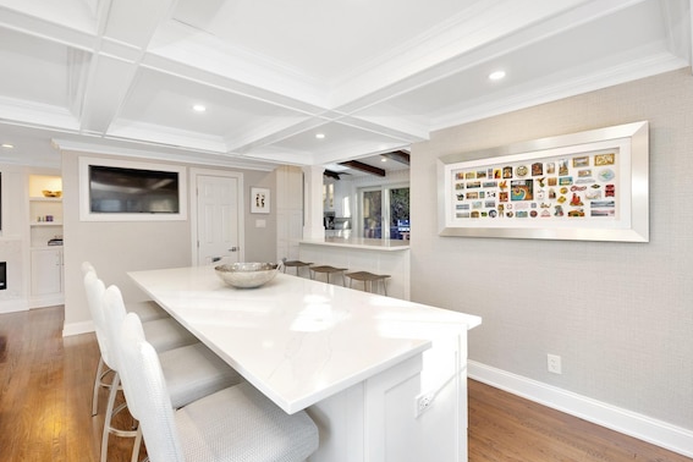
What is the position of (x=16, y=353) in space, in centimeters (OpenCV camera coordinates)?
(-324, 120, 325)

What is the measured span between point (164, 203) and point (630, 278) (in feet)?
15.5

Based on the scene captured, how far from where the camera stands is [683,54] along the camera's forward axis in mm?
1748

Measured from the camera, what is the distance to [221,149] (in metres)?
3.92

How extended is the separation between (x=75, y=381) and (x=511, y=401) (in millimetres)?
3396

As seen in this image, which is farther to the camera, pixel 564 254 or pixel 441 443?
pixel 564 254

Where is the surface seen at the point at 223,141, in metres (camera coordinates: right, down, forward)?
(-1.48, -1.08, 3.90)

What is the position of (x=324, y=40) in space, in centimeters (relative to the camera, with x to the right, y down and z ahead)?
(-12, -106, 179)

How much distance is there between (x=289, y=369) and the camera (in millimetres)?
983

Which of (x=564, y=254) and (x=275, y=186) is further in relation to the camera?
(x=275, y=186)

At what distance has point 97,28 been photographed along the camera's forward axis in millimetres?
1458

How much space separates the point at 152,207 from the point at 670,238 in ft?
16.1

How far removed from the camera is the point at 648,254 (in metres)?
1.98

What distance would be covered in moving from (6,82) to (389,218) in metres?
6.32

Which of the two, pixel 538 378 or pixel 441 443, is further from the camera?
pixel 538 378

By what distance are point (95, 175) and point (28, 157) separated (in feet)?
5.61

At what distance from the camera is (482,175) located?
2.68 m

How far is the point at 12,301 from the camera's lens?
474cm

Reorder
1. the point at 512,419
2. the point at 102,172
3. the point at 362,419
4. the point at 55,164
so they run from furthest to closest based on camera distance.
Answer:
the point at 55,164 > the point at 102,172 > the point at 512,419 > the point at 362,419

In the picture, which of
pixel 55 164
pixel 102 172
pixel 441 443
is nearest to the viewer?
pixel 441 443

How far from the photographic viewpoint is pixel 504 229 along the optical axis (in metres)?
2.56

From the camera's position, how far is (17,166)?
15.4ft

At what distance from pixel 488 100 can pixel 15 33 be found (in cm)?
295
